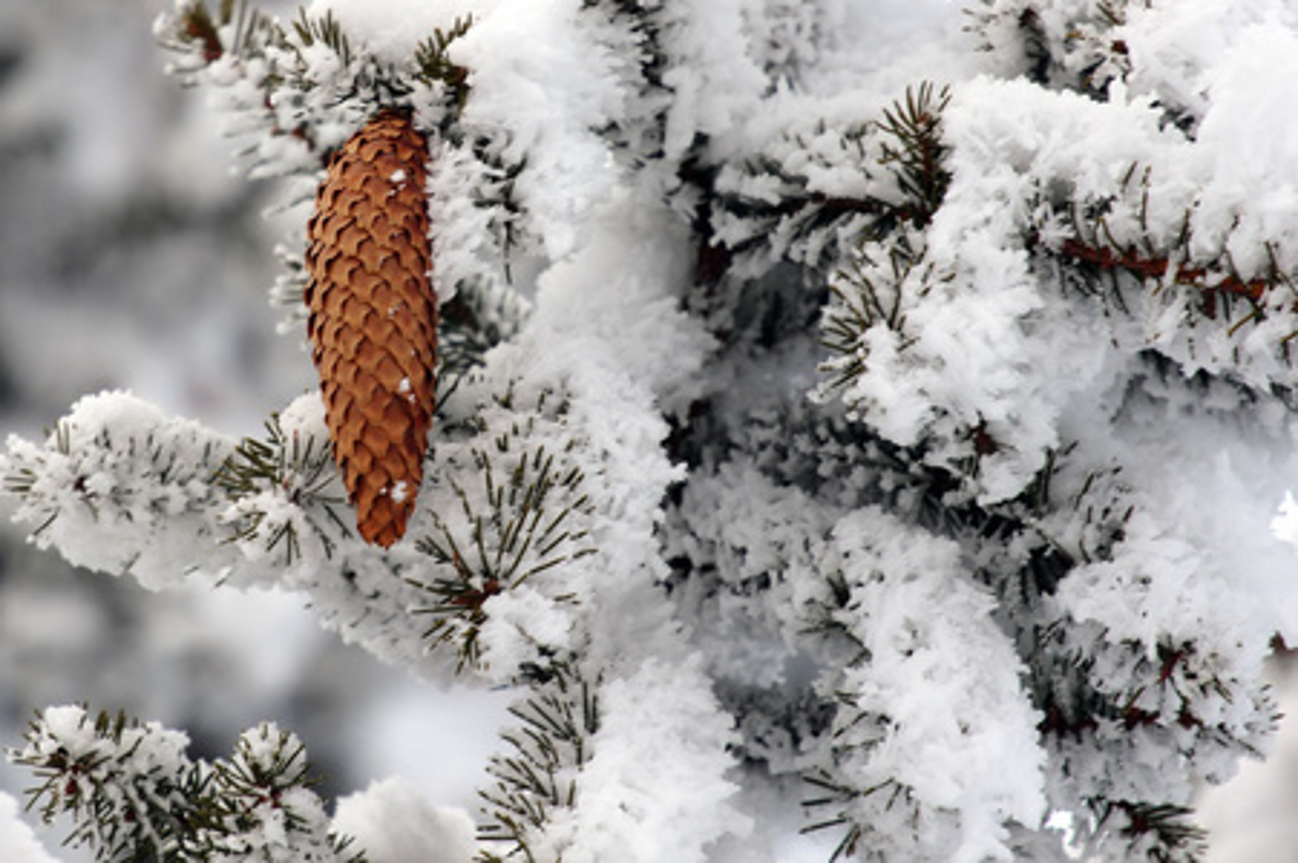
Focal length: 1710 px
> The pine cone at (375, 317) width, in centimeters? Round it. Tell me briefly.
The width across the pine cone at (375, 317) works out to 3 cm.
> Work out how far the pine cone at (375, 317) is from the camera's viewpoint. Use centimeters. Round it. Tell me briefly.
The pine cone at (375, 317) is at a depth of 49 cm.
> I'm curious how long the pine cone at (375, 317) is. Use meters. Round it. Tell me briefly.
The actual length of the pine cone at (375, 317) is close to 0.12 m.
